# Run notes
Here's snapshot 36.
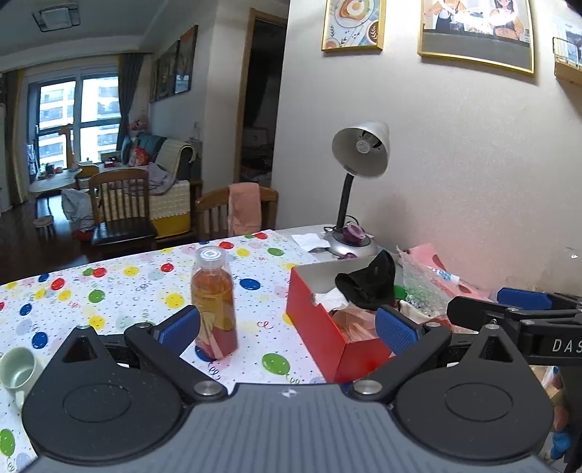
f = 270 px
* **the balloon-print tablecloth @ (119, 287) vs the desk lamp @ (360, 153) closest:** balloon-print tablecloth
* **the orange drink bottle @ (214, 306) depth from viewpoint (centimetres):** 35.8
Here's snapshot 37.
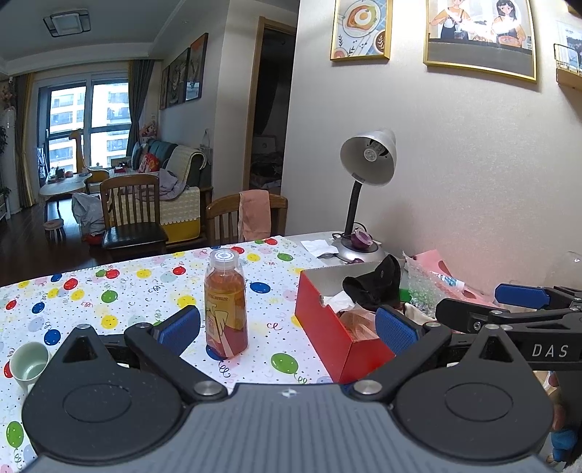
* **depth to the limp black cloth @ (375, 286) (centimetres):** 46.6
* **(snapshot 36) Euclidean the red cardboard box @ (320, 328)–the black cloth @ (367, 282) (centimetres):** 12.6
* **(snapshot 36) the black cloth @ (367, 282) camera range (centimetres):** 46.1
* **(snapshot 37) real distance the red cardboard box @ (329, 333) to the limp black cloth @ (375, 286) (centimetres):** 12.6
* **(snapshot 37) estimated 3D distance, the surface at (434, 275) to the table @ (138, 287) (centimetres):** 67.1
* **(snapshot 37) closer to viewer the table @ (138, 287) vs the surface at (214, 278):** surface at (214, 278)
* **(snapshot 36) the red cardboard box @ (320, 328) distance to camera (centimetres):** 39.6
